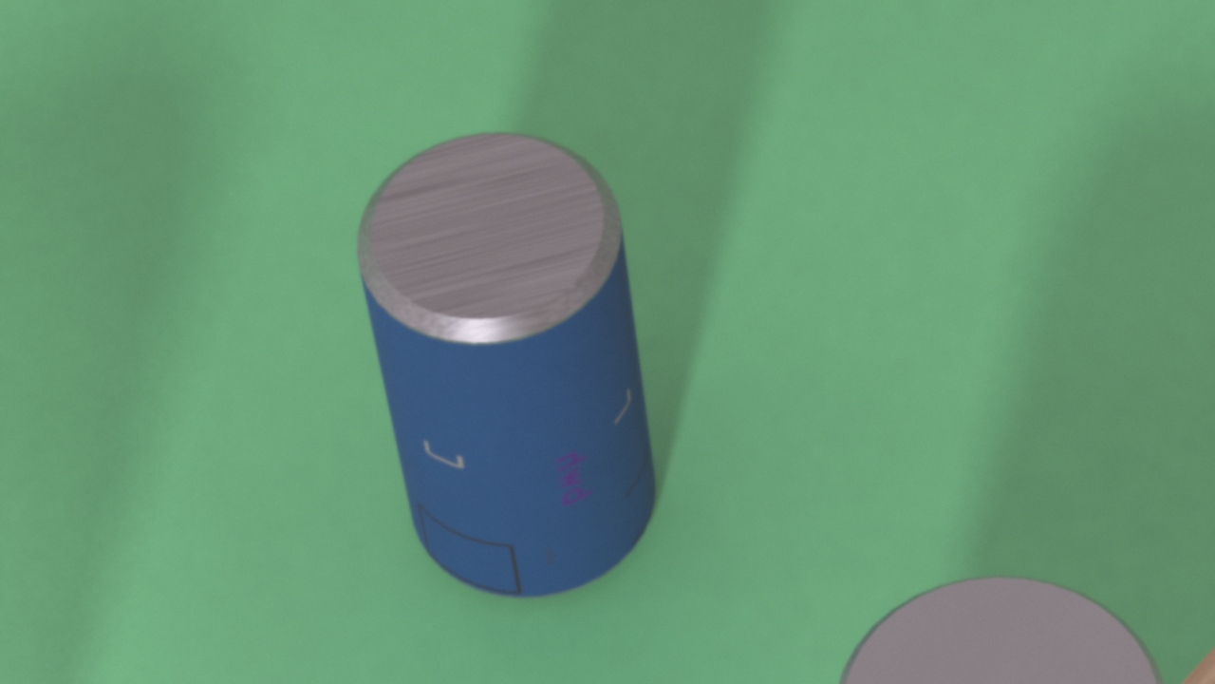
Along the viewing direction, how far away is the can at (510,362)?

1.11 m

From this vantage point, how far off is pixel (1058,498)?

1.20 m

I need to know if pixel (257,202) is closer than 0.65 m to the camera. Yes or no?

No

camera to pixel (65,57) distance pls

1.32 m

